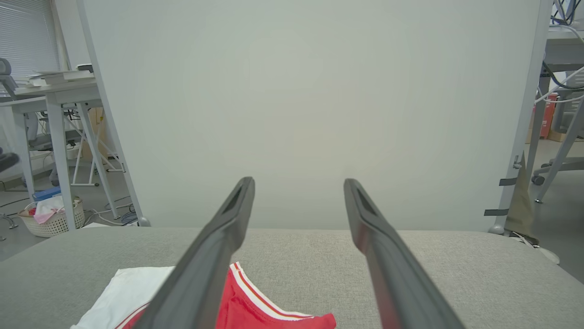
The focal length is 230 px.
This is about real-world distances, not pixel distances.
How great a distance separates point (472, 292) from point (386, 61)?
0.498 metres

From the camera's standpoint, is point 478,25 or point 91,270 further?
point 478,25

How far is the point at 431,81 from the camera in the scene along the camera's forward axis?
0.544m

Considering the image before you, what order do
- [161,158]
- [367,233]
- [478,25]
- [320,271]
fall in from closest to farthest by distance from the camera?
[367,233]
[320,271]
[478,25]
[161,158]

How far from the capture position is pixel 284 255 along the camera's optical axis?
39.0cm

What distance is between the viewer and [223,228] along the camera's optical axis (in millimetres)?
80

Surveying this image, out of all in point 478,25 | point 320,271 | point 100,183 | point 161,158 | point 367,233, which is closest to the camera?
point 367,233

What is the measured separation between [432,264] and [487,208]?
1.414 feet

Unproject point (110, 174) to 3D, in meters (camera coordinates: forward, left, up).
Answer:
(2.345, 1.930, -0.111)

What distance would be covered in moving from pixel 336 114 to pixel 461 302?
46.3 centimetres

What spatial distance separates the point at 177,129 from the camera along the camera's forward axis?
698 mm

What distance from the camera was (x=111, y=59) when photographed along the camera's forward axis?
2.184ft

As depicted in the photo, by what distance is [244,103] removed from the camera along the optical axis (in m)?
0.636

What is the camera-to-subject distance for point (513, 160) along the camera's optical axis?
562 millimetres

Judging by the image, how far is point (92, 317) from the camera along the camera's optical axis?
284 millimetres

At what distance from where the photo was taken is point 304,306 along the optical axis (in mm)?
287

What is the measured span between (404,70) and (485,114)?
0.233 metres

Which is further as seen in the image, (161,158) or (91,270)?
(161,158)

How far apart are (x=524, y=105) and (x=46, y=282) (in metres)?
1.063

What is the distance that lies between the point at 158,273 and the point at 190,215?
1.502 ft

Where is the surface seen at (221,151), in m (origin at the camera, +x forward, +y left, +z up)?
(0.695, 0.216, 0.040)

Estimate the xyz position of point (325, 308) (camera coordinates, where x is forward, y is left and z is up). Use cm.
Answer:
(28.2, -4.5, -18.4)

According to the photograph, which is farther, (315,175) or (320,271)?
(315,175)
